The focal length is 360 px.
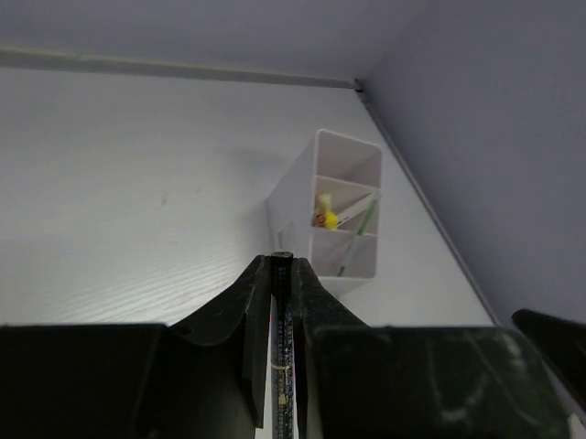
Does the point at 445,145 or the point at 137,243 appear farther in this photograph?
the point at 445,145

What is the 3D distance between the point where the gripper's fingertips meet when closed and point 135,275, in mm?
256

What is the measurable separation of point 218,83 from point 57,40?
0.204 m

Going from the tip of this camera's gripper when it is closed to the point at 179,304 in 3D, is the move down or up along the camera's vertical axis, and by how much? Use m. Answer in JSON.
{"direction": "down", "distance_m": 0.064}

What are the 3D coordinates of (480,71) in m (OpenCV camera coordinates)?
(0.311, -0.257, 0.597)

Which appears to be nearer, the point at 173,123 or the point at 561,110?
the point at 173,123

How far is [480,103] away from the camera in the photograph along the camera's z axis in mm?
606

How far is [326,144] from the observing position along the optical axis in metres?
0.405

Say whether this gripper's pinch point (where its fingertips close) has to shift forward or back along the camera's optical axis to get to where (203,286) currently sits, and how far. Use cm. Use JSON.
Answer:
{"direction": "forward", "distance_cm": 23.2}

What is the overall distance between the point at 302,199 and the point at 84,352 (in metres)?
0.361

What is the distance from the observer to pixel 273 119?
0.563 m

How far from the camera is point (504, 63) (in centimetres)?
56.5

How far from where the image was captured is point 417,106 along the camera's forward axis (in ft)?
2.294

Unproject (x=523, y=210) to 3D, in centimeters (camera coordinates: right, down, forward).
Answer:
(37.5, -2.3, 58.4)

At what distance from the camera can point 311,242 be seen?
0.371m

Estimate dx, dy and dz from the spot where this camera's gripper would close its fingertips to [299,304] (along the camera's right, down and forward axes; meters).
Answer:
(0.007, 0.004, -0.057)

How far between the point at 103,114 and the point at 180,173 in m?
0.112

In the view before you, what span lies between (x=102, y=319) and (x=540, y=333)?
35.6 centimetres

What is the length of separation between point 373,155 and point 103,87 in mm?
342

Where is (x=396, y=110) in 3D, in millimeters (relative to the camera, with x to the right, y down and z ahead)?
(207, -237, 738)

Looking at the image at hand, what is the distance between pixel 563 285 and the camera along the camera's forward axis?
55.9cm

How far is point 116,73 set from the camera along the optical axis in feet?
1.501

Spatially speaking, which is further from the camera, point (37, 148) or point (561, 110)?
point (561, 110)

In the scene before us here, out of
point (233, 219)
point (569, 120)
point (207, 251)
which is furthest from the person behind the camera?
point (569, 120)

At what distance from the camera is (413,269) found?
0.562 meters

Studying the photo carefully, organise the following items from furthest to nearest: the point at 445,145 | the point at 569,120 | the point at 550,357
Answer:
the point at 445,145, the point at 569,120, the point at 550,357

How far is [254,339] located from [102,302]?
1.011 ft
